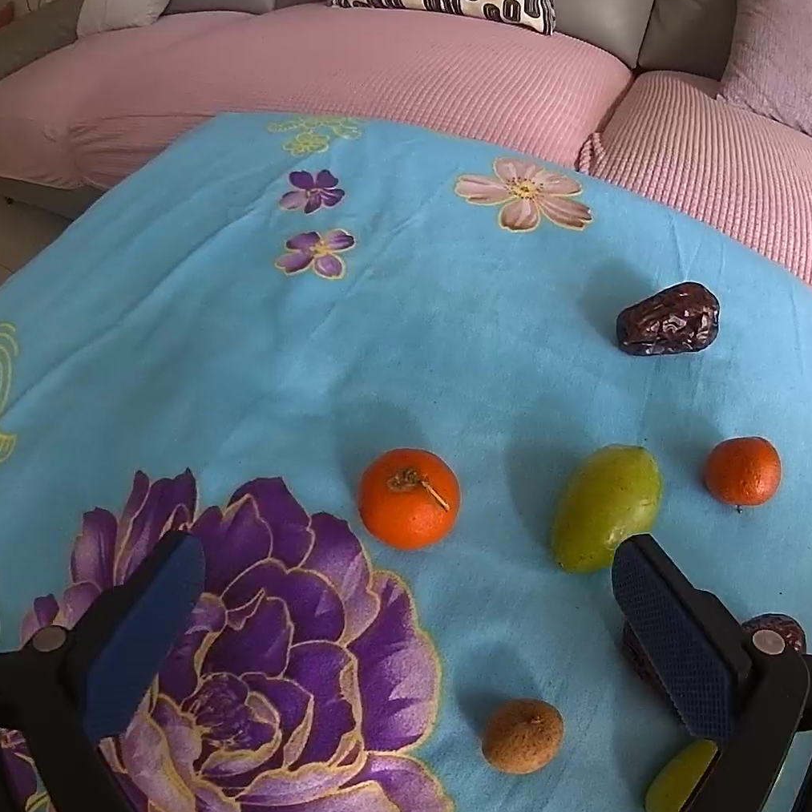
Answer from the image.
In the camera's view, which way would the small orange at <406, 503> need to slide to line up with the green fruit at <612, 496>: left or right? Right.
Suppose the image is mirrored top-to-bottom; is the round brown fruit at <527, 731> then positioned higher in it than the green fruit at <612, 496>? Yes.
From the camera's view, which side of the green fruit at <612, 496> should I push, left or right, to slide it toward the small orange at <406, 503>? Right.
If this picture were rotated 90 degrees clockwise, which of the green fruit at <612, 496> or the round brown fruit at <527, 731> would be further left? The round brown fruit.
